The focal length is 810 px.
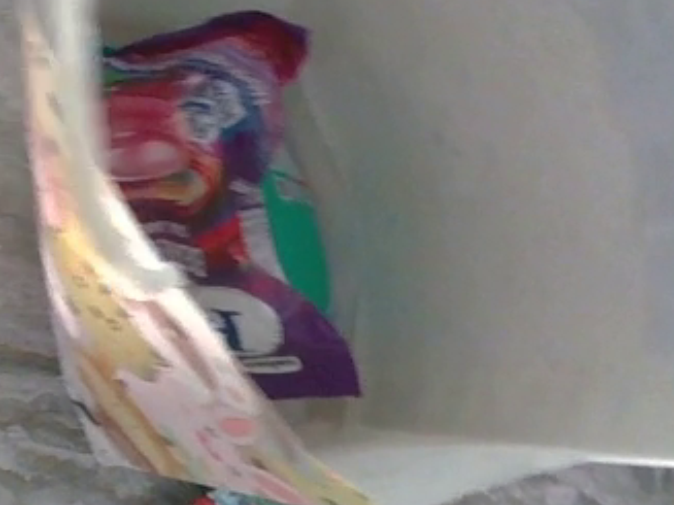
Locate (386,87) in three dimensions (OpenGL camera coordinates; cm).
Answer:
(2.1, 7.2, -36.3)

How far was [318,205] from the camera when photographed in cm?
41.6

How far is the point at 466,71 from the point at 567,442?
0.141 meters

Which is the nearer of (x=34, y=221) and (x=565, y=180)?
(x=565, y=180)

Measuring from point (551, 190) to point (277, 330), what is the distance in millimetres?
107

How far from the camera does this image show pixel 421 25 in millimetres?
328

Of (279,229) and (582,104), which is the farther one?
(279,229)

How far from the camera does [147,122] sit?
27.9 cm

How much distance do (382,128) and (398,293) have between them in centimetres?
7.5

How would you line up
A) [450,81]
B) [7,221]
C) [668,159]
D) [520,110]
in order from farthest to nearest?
[7,221] → [450,81] → [520,110] → [668,159]

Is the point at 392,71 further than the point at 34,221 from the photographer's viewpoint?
No

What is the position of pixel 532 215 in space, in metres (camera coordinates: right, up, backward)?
(0.068, 0.013, -0.299)

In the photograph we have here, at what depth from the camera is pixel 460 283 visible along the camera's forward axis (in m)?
0.337

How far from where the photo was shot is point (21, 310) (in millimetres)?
376

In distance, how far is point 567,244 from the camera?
0.934ft

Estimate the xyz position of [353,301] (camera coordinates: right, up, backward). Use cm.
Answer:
(0.7, -2.5, -41.1)

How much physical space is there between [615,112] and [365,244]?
16.0cm

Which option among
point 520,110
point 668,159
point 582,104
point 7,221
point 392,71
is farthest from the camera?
point 7,221

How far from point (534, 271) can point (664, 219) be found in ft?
0.186

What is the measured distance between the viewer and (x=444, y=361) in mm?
347

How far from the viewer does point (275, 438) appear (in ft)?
0.532

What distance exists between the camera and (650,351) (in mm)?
256

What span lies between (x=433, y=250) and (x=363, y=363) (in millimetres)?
82
